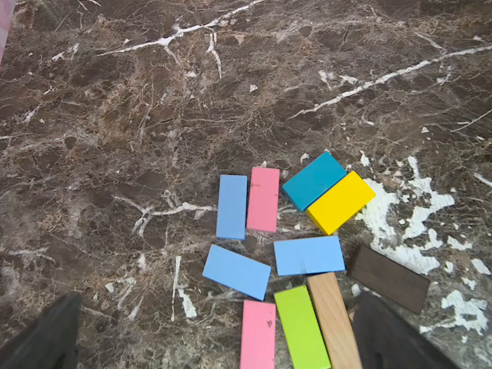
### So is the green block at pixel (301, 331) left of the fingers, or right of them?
Right.

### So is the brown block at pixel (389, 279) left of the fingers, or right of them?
Right.

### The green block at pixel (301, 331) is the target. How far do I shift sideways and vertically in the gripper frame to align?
2.9 inches right / 6.2 inches down.

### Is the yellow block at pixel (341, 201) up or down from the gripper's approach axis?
Down.

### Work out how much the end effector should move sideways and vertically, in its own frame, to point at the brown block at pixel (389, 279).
5.9 inches right / 4.9 inches down.

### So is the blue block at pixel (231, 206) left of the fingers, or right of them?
Right.

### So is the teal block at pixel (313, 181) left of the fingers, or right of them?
Right.

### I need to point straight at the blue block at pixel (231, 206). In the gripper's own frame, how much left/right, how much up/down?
0.6 inches right / 3.9 inches down.

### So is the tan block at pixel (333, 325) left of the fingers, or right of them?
Right.

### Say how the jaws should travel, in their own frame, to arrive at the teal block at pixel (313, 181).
3.9 inches right / 3.0 inches down / 7.2 inches forward.

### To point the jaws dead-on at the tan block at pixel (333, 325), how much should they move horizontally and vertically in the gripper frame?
3.9 inches right / 6.0 inches down.

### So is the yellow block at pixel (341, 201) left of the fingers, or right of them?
Right.

